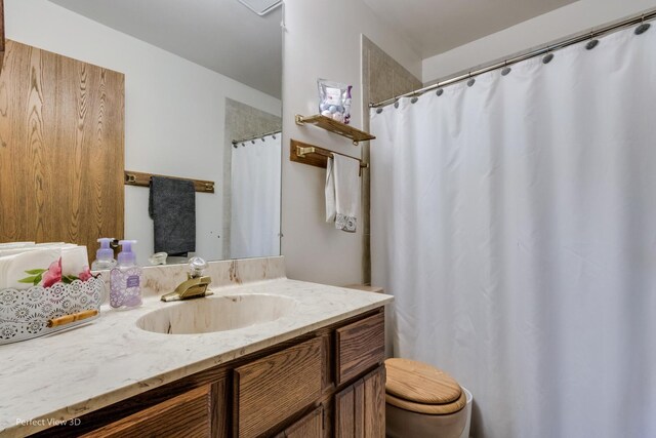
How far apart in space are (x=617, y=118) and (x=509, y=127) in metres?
0.35

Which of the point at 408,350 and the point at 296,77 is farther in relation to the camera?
the point at 408,350

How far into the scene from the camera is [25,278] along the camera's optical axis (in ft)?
1.98

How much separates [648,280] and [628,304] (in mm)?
103

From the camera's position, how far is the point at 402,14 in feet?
6.24

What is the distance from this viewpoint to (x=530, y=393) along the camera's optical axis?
1312 millimetres

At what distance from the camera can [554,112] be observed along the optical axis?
4.20ft

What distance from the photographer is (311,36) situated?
148cm

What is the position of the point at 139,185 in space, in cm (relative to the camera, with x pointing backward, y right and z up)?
(-94, -57, 10)

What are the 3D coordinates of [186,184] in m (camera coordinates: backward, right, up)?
(-1.06, -0.48, 0.12)

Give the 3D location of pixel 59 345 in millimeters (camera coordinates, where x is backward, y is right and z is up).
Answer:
(-572, -492, -232)

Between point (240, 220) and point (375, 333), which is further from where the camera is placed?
point (240, 220)

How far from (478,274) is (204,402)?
131 centimetres

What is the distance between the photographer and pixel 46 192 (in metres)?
0.78

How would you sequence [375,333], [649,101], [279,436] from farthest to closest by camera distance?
[649,101]
[375,333]
[279,436]

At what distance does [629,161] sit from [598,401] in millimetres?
900

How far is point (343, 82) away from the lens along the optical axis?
65.8 inches

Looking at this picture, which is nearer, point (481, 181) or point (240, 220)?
point (240, 220)

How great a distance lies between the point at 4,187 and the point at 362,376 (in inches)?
39.6

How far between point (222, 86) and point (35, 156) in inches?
24.0

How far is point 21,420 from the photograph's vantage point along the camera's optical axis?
0.35 m

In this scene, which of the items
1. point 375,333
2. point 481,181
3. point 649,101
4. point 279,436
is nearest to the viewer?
point 279,436

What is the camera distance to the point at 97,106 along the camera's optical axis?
2.84 feet
